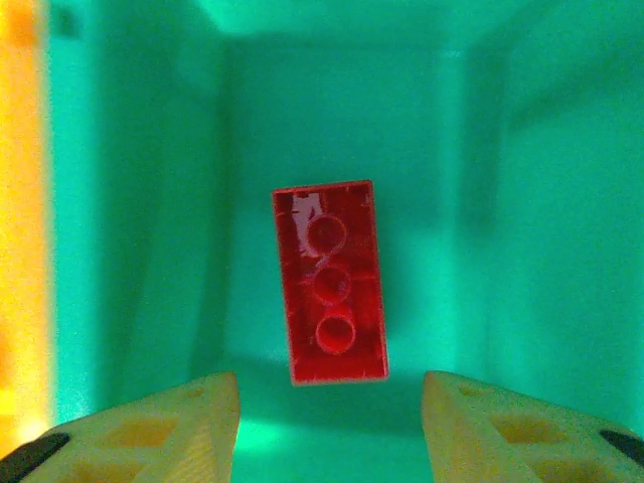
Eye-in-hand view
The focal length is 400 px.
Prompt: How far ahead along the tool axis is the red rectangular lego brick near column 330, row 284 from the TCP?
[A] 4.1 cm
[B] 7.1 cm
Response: A

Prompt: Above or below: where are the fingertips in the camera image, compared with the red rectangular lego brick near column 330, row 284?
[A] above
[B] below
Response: B

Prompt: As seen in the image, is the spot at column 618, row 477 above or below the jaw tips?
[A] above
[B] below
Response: B

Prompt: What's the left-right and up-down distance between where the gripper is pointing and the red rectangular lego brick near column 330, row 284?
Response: Right by 0.1 cm and up by 0.5 cm

